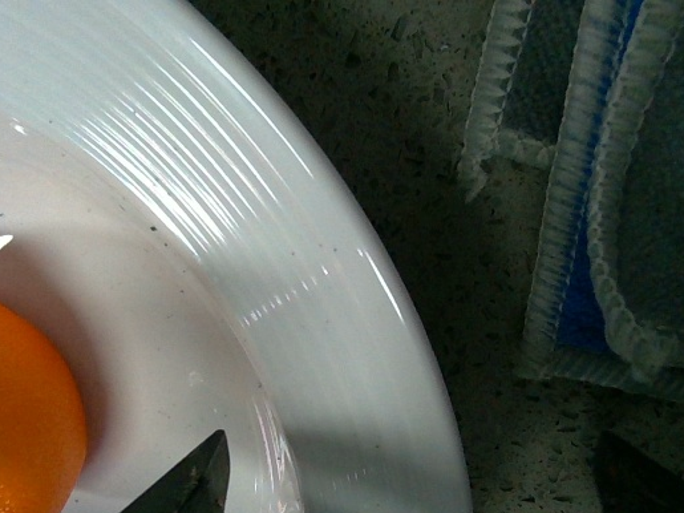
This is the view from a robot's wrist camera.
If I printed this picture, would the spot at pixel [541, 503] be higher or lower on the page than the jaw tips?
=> Lower
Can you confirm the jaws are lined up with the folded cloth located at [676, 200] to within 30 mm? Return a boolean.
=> False
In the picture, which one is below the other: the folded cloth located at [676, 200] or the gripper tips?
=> The gripper tips
